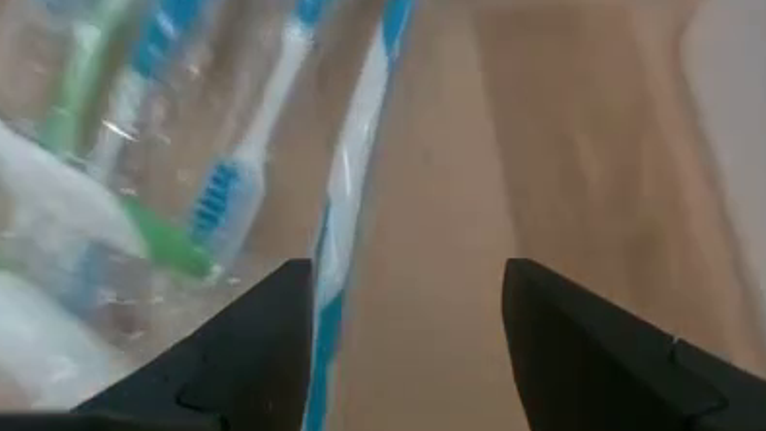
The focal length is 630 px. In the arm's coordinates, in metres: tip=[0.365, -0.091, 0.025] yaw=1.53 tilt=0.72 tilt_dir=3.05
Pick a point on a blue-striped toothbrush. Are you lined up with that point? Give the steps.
Blue-striped toothbrush: at (348, 214)
Going straight down, the gripper lands at: (398, 321)
Gap right in the image ≈ -0.012 m
Gap up in the image ≈ 0.025 m
Image right, in the arm's axes = (cos(yaw), sin(yaw)) = (cos(1.53), sin(1.53)) = (0.041, 0.999)
Image up, in the arm's axes = (-sin(yaw), cos(yaw)) = (-0.999, 0.041)
Move = gap right × image right + gap up × image up = -0.012 × (0.041, 0.999) + 0.025 × (-0.999, 0.041) = (-0.025, -0.011) m
New position = tip + move = (0.365, -0.091) + (-0.025, -0.011) = (0.340, -0.102) m
Distance to move = √((-0.025)² + (-0.011)²) = 0.027 m
Lined up (within 0.02 m)? 0.027 ≥ 0.02, so no
